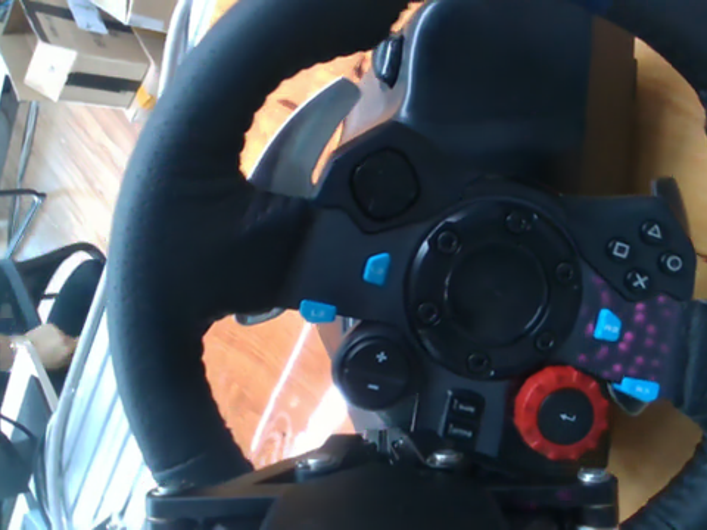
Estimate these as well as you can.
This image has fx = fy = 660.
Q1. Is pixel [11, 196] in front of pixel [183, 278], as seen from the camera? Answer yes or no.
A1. No

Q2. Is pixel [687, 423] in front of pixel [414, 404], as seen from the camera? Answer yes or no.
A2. No

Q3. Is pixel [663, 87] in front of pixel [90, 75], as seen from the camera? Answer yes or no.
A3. Yes

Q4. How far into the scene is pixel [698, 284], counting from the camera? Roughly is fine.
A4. 14 inches

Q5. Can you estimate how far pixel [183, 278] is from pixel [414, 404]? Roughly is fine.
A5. 4 inches

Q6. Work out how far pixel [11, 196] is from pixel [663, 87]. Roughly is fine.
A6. 115 inches

